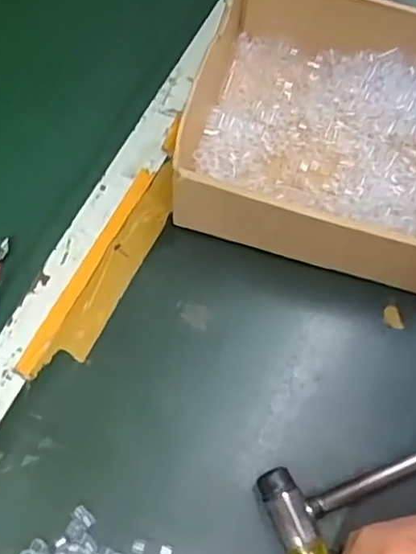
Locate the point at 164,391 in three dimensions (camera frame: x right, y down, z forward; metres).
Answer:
(-0.029, 0.077, 0.416)

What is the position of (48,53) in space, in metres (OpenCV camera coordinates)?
(-0.193, -0.271, 0.771)

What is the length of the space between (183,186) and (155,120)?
0.404 feet

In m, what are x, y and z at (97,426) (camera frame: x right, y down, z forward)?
(-0.071, 0.097, 0.402)

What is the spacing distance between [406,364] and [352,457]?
0.265 ft

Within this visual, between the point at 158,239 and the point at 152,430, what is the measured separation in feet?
0.461

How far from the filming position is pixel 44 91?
81.9 cm

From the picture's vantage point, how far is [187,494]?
0.388m

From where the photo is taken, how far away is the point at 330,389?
42.0 cm

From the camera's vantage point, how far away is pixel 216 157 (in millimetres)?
469

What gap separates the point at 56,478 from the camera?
38.3 centimetres

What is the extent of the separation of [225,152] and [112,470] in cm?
24.2

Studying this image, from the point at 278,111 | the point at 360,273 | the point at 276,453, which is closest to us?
the point at 276,453

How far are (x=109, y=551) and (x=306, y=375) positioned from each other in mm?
167

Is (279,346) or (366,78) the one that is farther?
(366,78)

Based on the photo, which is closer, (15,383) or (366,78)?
(15,383)

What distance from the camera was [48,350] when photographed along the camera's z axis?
42.1 centimetres

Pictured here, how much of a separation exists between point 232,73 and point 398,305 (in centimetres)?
22.9

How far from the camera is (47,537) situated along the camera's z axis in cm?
37.0

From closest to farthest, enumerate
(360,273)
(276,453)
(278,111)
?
(276,453) → (360,273) → (278,111)

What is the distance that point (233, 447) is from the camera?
0.401 m

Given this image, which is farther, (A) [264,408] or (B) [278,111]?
(B) [278,111]

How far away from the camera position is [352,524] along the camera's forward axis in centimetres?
38.4
